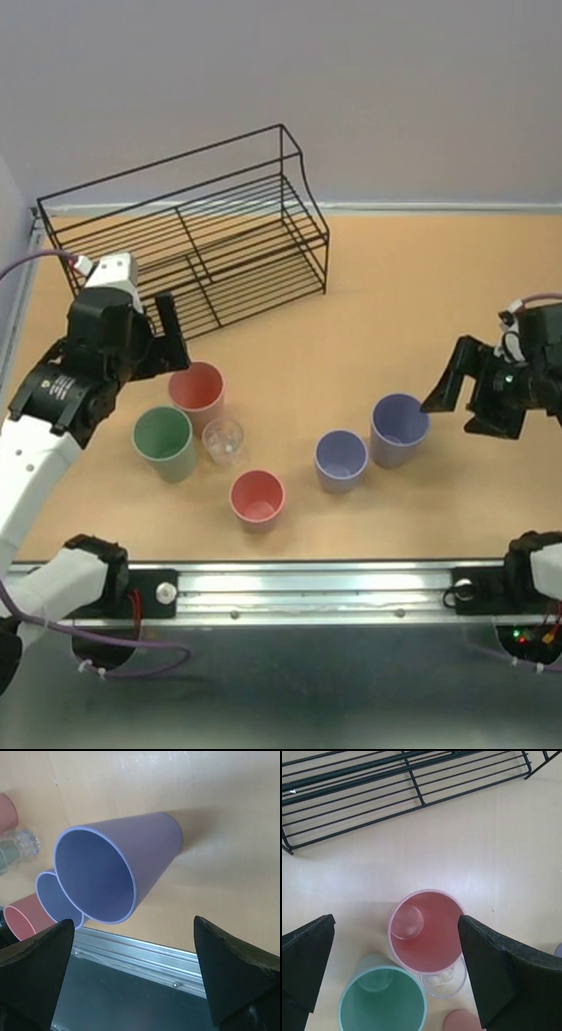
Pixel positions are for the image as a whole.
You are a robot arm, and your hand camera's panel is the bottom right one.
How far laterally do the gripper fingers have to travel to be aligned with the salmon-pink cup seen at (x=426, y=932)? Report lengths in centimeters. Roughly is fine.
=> Looks like 4 cm to the right.
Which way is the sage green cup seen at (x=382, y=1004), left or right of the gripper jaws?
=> The answer is left.
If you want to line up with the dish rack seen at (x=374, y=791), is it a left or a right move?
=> Hmm, left.
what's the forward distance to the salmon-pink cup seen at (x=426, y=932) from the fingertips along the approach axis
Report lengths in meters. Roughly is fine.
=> 0.09 m ahead.
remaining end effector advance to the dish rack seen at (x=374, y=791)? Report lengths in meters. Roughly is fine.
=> Roughly 0.26 m ahead of the tips.
